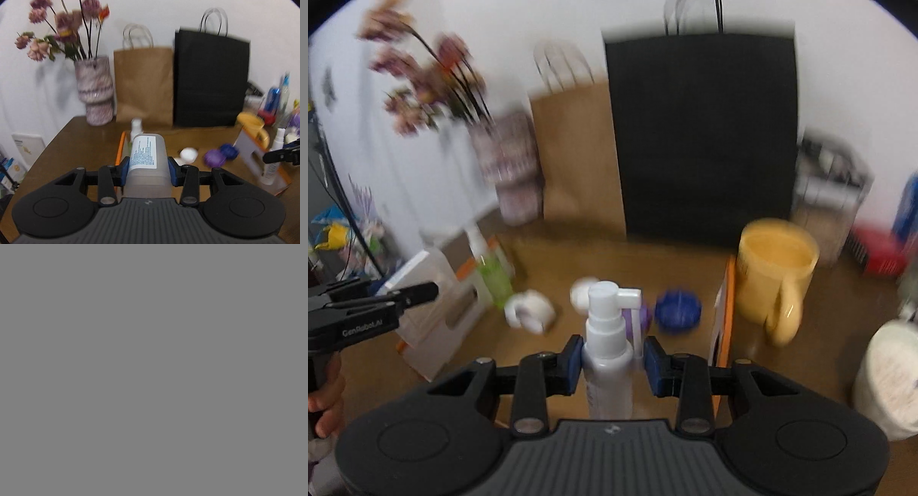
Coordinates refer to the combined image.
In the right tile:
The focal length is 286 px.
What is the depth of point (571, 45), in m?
0.385
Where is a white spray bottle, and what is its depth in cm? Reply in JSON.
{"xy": [608, 350], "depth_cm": 11.8}
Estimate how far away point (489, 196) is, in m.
0.763
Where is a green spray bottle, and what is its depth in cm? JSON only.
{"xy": [491, 275], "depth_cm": 35.0}
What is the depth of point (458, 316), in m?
0.348
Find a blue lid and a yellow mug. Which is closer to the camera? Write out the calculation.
Blue lid: at (677, 310), depth ≈ 31.0 cm
Yellow mug: at (771, 278), depth ≈ 25.2 cm
Comparison: 25.2 < 31.0
Closer to the camera: yellow mug
